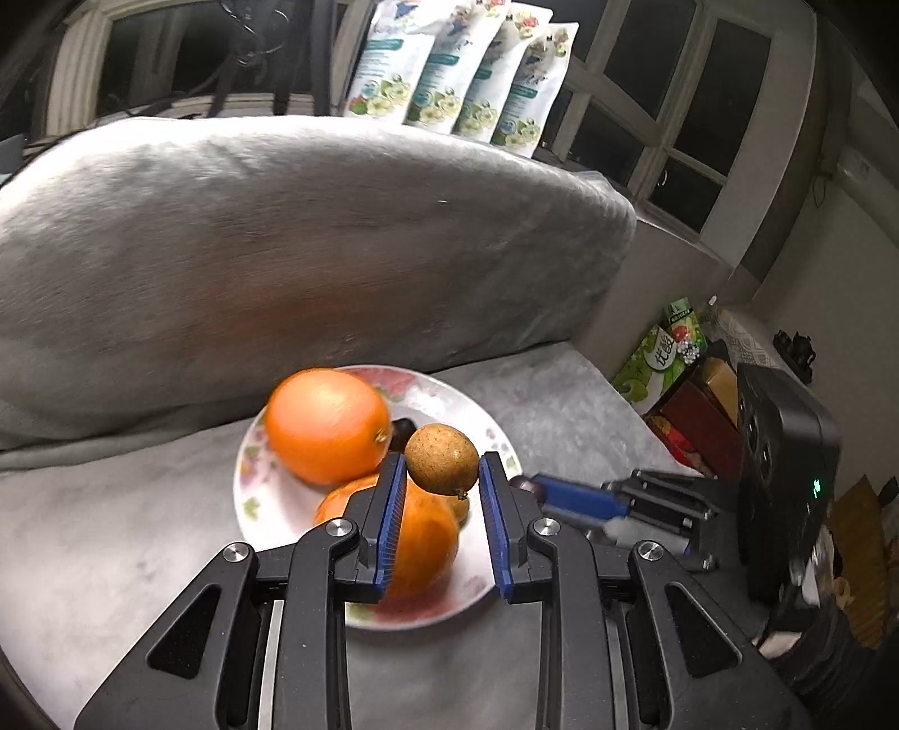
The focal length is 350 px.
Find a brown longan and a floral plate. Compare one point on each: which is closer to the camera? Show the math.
Brown longan: at (443, 459), depth ~ 11.2 cm
Floral plate: at (250, 450), depth ~ 18.0 cm
Comparison: 11.2 < 18.0
Answer: brown longan
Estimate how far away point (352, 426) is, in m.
0.16
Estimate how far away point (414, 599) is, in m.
0.15
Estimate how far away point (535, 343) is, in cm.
37.6
